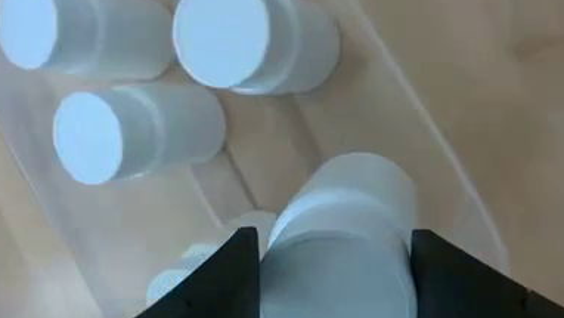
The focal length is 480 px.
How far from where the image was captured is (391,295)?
9.4 centimetres

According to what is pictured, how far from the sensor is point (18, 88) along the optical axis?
299mm

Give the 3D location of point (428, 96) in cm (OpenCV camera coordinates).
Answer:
(6.4, -2.7, 20.9)

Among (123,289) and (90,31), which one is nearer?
(90,31)

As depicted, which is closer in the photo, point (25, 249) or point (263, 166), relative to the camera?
point (263, 166)

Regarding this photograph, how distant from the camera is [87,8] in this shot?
18.4 centimetres

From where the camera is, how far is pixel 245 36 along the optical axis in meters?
0.153

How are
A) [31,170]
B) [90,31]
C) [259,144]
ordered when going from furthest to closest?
1. [31,170]
2. [259,144]
3. [90,31]

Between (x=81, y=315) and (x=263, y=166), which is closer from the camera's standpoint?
(x=263, y=166)

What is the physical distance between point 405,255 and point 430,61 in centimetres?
13.0

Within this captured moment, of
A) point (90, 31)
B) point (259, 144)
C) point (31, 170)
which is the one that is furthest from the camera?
point (31, 170)

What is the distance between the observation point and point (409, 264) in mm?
98

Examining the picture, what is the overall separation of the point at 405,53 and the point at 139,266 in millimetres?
191

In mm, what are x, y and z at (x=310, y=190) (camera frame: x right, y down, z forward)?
(7, 8, 120)

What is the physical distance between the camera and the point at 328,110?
0.227 m

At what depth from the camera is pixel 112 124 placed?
17.4cm

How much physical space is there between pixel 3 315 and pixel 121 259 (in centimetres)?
12.0

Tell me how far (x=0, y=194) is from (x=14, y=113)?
57 mm

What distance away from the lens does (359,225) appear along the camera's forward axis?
3.84 inches

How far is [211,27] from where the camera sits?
15.5 cm

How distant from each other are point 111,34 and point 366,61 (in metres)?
0.109

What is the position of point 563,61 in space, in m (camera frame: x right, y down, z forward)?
(0.113, -0.039, 0.189)

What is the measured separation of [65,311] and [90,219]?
69mm
